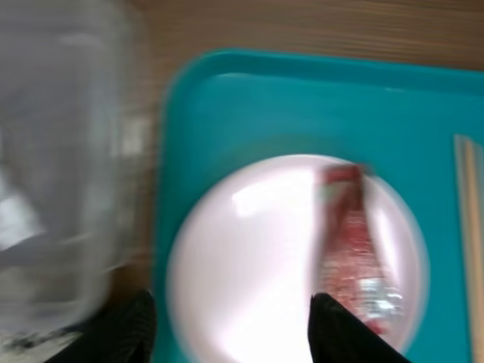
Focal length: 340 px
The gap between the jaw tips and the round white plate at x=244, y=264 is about 16.1cm.
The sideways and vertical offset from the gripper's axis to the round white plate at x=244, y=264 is 0.8cm to the right and 9.2cm down.
